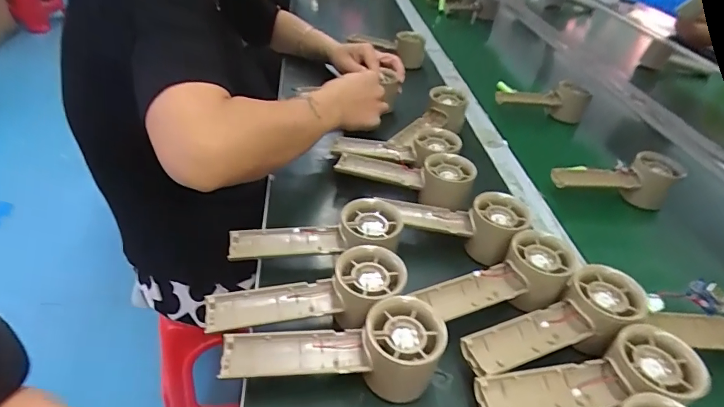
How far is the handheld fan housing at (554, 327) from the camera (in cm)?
33.5
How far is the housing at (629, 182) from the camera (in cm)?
54.8
